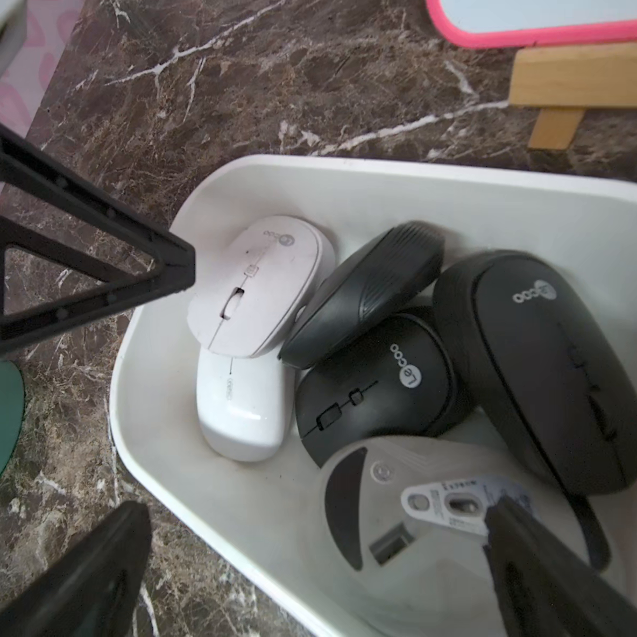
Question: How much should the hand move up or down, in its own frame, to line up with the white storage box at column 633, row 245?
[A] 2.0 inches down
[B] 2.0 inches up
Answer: B

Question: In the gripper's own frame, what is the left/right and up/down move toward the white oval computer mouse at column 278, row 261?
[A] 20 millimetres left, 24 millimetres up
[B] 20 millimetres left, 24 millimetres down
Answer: A

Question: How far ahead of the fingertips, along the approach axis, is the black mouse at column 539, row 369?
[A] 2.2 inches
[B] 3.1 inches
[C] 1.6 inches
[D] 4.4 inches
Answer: A

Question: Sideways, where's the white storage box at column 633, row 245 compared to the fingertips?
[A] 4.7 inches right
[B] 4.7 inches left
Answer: A

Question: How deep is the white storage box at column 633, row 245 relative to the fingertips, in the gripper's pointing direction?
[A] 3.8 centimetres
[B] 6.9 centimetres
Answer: B

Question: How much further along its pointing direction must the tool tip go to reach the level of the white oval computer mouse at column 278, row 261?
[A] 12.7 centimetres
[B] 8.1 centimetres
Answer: A

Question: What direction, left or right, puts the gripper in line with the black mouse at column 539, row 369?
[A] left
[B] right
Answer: B

